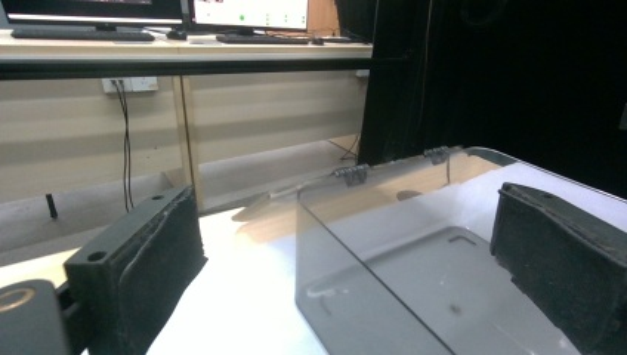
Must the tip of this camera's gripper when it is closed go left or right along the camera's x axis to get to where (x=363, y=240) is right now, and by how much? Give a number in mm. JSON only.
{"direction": "right", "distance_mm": 38}

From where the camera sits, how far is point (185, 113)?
129.9 centimetres

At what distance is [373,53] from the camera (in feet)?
4.191

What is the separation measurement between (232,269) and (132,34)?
4.619 feet

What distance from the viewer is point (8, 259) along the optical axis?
1.179 m

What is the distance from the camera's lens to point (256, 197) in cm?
168.9

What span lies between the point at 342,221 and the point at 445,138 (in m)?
1.349

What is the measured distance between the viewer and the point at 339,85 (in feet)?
5.486

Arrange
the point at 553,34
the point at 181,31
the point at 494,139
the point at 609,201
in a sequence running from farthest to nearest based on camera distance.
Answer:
the point at 181,31
the point at 494,139
the point at 553,34
the point at 609,201

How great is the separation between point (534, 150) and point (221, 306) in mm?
1313

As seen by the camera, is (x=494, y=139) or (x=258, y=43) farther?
(x=258, y=43)

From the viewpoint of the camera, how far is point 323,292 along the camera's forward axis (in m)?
0.206

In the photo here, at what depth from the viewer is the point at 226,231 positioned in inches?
13.23

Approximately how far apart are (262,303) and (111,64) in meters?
0.798

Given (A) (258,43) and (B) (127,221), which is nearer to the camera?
(B) (127,221)

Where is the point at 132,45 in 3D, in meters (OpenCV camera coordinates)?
(-0.636, -0.465, 1.115)

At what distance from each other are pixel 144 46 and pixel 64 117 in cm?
35.5

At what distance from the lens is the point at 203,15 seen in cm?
146.1

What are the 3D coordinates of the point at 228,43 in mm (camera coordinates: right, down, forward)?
(-369, -579, 1378)

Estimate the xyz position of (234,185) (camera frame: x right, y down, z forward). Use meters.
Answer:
(-0.440, 0.042, 1.774)

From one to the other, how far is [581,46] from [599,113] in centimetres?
21.7

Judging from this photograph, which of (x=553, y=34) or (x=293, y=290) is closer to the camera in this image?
(x=293, y=290)

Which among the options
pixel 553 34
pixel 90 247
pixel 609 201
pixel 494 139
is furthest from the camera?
pixel 494 139

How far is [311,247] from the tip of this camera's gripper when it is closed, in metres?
0.102

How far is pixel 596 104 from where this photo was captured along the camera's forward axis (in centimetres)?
101.0

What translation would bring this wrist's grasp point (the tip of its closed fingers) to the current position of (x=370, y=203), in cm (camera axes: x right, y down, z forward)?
(4.0, 1.5, 17.0)

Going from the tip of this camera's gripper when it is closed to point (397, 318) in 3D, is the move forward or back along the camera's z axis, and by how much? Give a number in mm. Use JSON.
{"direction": "forward", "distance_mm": 33}
